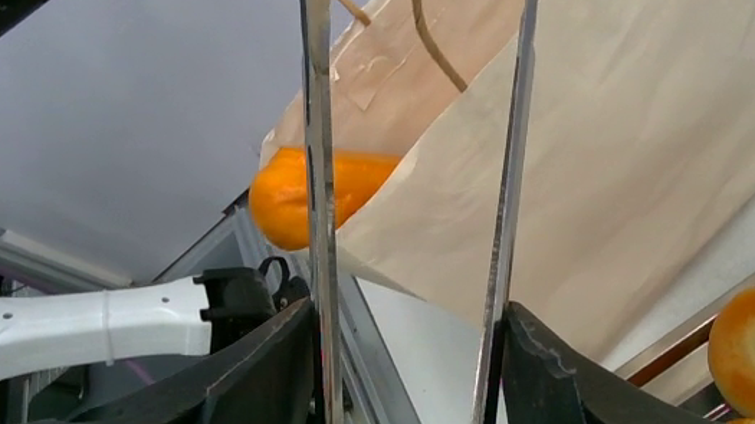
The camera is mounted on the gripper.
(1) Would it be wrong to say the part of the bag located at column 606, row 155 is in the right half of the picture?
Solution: No.
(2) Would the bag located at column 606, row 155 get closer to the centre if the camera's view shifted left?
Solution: No.
